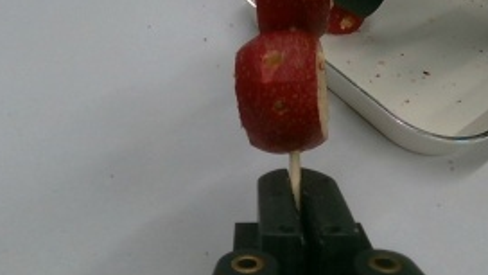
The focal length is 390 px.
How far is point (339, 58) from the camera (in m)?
0.198
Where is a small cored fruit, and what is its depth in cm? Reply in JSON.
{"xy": [280, 83], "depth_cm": 8.2}
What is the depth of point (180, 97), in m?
0.181
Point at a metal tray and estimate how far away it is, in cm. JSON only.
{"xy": [465, 58], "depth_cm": 20.3}
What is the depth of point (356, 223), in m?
0.083
